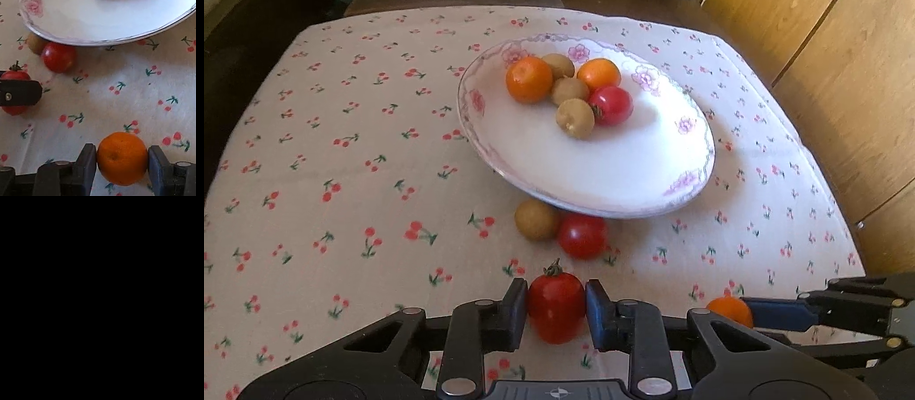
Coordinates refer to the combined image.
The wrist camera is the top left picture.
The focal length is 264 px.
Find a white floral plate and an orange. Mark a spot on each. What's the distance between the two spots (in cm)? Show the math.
White floral plate: pixel (83, 21), depth ≈ 23.6 cm
Orange: pixel (122, 158), depth ≈ 13.1 cm
Difference in the image plane ≈ 10.4 cm
Depth difference = 23.6 - 13.1 = 10.5 cm
Total distance = √(difference in the image plane² + depth difference²) = √(10.4² + 10.5²) = 14.8 cm
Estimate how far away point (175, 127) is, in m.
0.183
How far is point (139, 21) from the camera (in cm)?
22.5
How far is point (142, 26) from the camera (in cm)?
21.9
